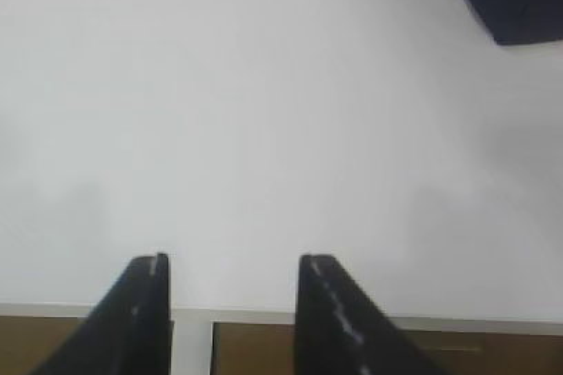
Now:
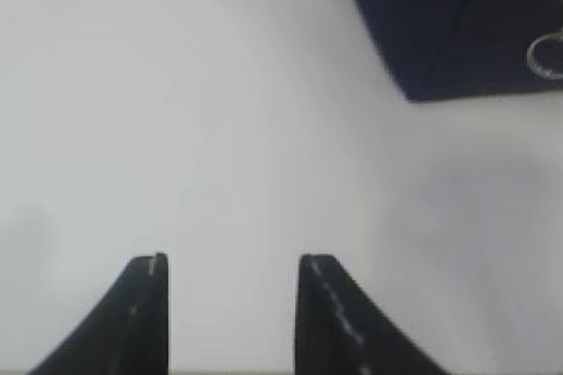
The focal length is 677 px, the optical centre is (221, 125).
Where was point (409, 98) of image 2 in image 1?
[496, 42]
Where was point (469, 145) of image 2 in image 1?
[562, 91]
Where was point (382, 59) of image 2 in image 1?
[466, 2]
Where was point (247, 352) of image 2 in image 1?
hidden
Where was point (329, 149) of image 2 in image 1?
[409, 97]
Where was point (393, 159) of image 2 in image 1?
[479, 106]
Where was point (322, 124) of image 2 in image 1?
[401, 71]
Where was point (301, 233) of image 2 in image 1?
[381, 183]
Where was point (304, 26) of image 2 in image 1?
out of view
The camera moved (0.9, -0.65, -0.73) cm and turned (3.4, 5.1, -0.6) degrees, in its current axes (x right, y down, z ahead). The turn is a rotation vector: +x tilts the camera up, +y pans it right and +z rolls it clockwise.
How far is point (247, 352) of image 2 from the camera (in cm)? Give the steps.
In image 1: hidden, so can't triangulate
Depth ≈ 34.9 cm
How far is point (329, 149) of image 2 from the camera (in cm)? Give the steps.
In image 1: (409, 97)
Lens distortion: small
Corrected for the turn = (409, 97) rotated by (-3.4, -5.1, 0.6) degrees = (345, 139)
Parallax in x = 345 − 329 = 16 px
Pixels from centre = 345 − 221 = 124 px
Depth = (focal length × move right − pixels from centre × move ahead) ÷ parallax = (677 × 0.9 − 124 × (-0.73)) ÷ 16 = (609.3 − (-90.52)) ÷ 16 = 699.82 ÷ 16 = 43.7 cm
